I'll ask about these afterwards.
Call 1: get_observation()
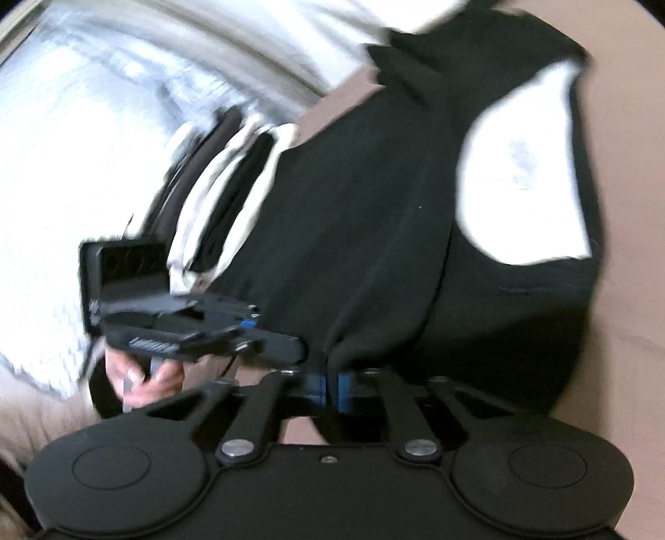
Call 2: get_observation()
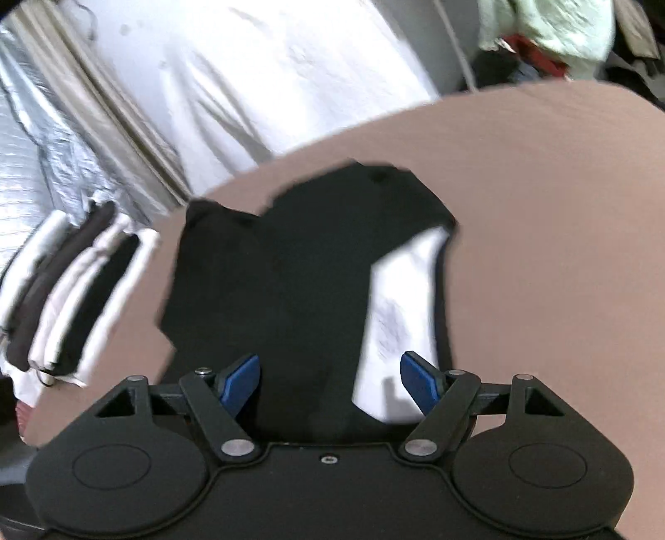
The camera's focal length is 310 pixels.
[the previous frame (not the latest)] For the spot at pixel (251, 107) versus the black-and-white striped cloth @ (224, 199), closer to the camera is the black-and-white striped cloth @ (224, 199).
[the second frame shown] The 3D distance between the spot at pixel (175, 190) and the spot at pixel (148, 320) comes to 102 cm.
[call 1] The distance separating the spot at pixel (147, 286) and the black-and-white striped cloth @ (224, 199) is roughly 39 cm.
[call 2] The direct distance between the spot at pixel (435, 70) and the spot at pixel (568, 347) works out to 85 cm.
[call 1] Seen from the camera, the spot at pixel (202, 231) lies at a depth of 57 cm.
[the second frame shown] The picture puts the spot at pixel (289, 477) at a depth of 5 cm.
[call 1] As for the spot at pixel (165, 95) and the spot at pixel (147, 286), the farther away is the spot at pixel (165, 95).
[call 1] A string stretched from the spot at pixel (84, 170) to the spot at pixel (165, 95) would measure 47 cm.
